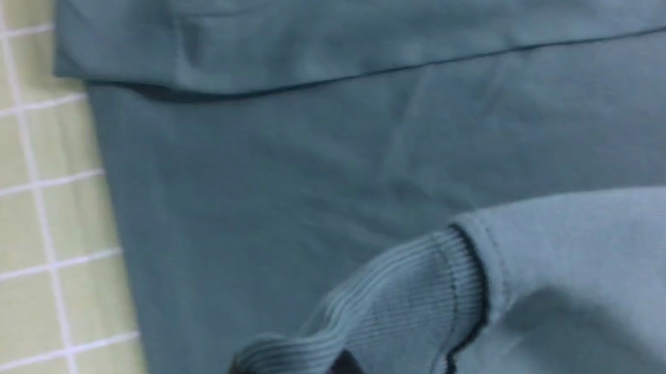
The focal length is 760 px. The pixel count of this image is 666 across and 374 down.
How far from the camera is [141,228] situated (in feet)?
1.12

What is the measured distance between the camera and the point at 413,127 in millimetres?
359

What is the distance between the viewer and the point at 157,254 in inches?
13.29

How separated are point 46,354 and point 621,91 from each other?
0.29 meters

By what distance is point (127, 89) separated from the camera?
358 millimetres

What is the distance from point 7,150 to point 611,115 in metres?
0.28

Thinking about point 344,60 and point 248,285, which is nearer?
point 248,285

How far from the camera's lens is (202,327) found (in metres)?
0.33

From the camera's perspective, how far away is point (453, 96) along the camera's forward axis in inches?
14.33

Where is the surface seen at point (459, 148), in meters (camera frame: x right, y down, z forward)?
(0.058, -0.018, 0.356)

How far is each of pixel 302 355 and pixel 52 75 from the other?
303 millimetres

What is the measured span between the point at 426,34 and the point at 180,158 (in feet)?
0.43

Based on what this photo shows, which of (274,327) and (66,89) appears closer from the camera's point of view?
(274,327)

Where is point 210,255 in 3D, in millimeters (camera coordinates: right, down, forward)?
(-55, 31, 339)

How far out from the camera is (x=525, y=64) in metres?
0.37

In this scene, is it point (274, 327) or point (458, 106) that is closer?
point (274, 327)

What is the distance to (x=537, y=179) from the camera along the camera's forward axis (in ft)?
1.16

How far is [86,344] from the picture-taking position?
12.83 inches

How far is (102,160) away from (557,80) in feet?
0.70

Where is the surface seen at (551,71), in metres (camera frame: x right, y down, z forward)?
(0.101, -0.054, 0.369)

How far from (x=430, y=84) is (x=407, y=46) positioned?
21 mm
